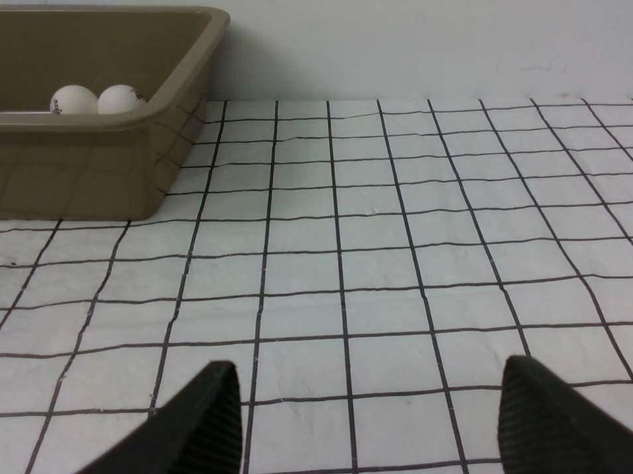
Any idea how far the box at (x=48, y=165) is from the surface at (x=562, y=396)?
approximately 14.5 inches
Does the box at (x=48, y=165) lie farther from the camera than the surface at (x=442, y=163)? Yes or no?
no
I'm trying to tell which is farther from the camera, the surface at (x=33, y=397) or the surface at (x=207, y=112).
the surface at (x=207, y=112)
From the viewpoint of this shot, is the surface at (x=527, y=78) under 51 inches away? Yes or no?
yes
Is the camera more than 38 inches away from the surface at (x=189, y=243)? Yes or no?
no
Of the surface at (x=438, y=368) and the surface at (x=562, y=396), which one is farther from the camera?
the surface at (x=438, y=368)
